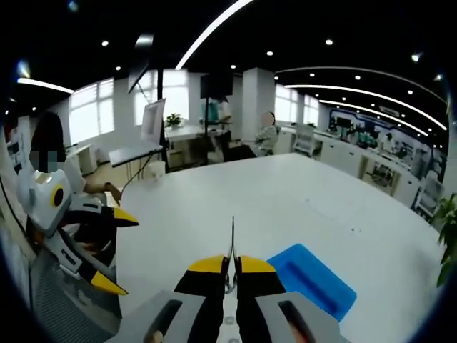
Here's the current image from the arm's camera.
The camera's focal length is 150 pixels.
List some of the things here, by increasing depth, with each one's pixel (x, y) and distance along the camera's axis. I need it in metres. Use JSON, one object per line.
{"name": "blue plastic tray", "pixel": [298, 269], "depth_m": 0.238}
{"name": "black monitor", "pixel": [218, 85], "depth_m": 1.519}
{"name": "white cabinet", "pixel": [343, 156], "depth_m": 1.957}
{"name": "office chair", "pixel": [305, 141], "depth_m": 2.603}
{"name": "green potted plant", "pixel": [173, 121], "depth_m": 2.713}
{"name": "white cabinet", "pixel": [285, 139], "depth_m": 3.026}
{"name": "black monitor", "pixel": [344, 123], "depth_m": 3.740}

